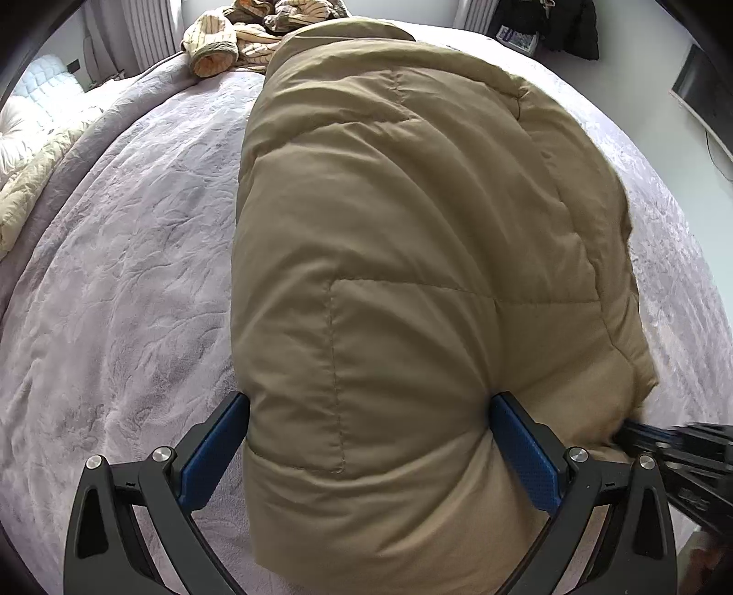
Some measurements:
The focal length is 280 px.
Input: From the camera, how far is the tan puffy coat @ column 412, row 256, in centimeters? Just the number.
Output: 8.8
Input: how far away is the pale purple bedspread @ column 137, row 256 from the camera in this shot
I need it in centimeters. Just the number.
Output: 20.4
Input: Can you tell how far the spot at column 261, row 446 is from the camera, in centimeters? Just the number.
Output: 8.7
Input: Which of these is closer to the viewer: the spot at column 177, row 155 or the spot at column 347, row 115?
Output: spot at column 347, row 115
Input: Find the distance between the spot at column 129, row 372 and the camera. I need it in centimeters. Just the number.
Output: 16.1
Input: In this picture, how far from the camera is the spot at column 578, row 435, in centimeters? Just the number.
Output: 9.8
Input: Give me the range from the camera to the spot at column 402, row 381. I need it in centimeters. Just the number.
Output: 8.4
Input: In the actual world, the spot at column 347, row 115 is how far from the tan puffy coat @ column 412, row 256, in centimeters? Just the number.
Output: 6.9
